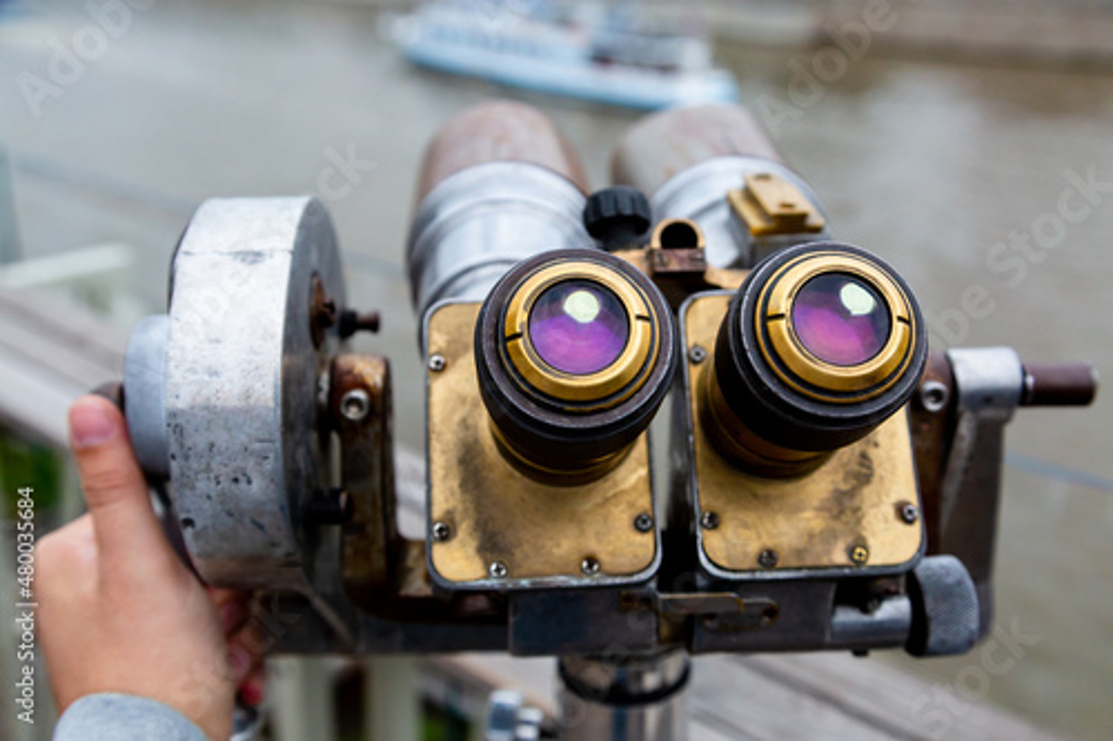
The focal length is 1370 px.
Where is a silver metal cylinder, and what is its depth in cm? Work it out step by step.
Pixel: (493, 201)
Edges: (417, 310), (550, 121)
Apparent size = √((550 − 417)² + (310 − 121)²) = 231 px
True size ≈ 7.7 cm
Depth = focal length × true size / apparent size = 1370 × 7.7 / 231 = 45.7 cm
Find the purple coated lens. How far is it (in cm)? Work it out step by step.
Pixel: (579, 328)
Edges: (530, 314), (628, 337)
Apparent size = √((628 − 530)² + (337 − 314)²) = 101 px
True size ≈ 2.5 cm
Depth = focal length × true size / apparent size = 1370 × 2.5 / 101 = 33.9 cm
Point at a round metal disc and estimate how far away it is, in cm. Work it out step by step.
Pixel: (250, 386)
Edges: (237, 586), (259, 199)
Apparent size = √((259 − 237)² + (586 − 199)²) = 388 px
True size ≈ 10.7 cm
Depth = focal length × true size / apparent size = 1370 × 10.7 / 388 = 37.8 cm
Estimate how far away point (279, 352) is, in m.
0.37
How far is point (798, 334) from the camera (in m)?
0.34
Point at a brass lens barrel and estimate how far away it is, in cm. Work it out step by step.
Pixel: (811, 357)
Edges: (729, 455), (889, 268)
Apparent size = √((889 − 729)² + (455 − 268)²) = 246 px
True size ≈ 6.1 cm
Depth = focal length × true size / apparent size = 1370 × 6.1 / 246 = 34.0 cm
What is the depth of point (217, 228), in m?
0.40
